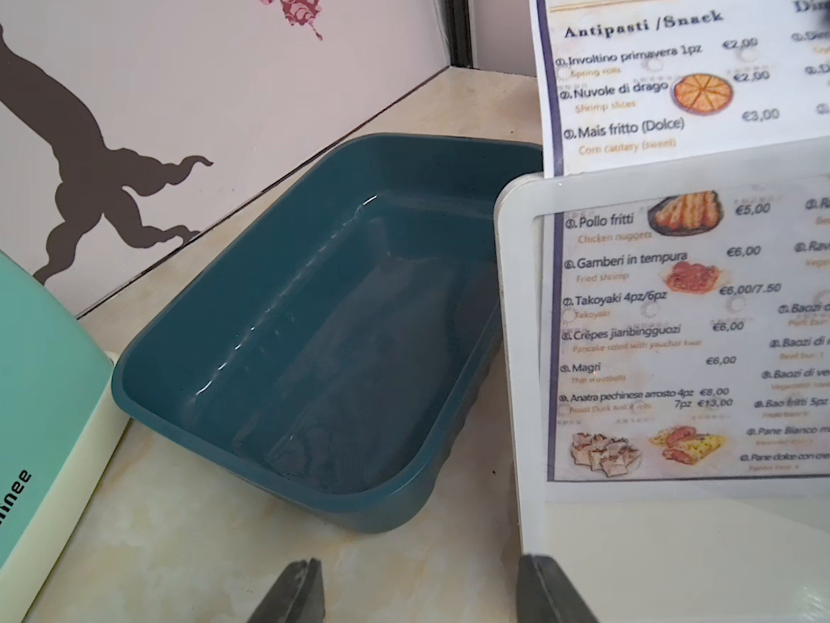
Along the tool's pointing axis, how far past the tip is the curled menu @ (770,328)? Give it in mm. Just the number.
70
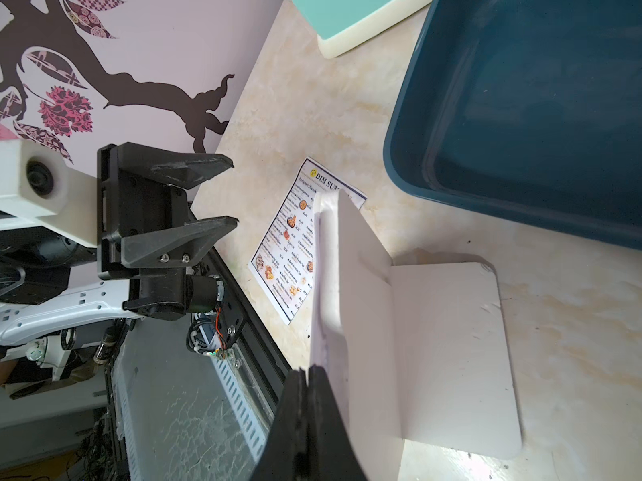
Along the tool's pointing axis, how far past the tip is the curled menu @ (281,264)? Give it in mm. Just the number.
306
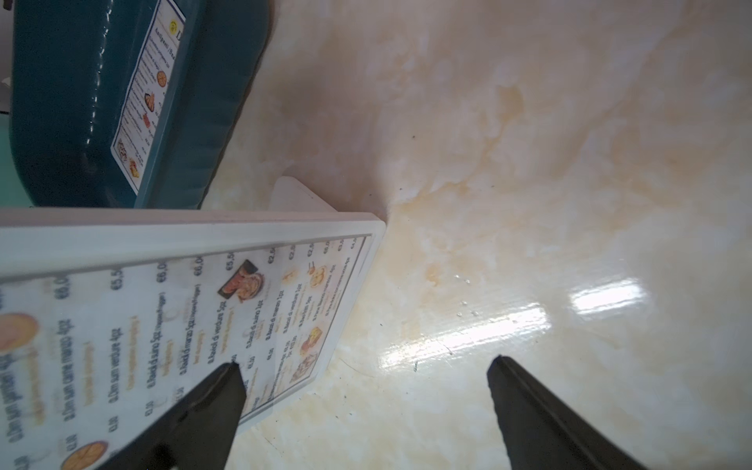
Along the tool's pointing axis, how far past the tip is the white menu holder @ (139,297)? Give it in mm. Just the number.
14
